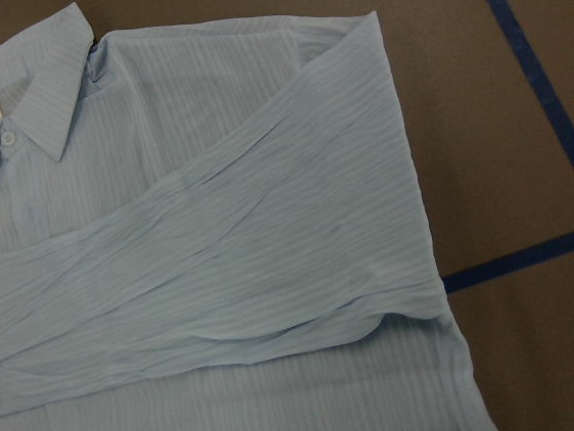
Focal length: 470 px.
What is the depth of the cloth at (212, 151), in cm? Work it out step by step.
True span ≈ 24.3 cm
Opposite edges: (208, 365), (216, 22)
Span in pixels = √((216 − 208)² + (365 − 22)²) = 343 px
Distance = focal length × true span / span in pixels = 470 × 24.3 / 343 = 33.3 cm
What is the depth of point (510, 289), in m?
0.27
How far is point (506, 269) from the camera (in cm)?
27.0
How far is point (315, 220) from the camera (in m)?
0.30
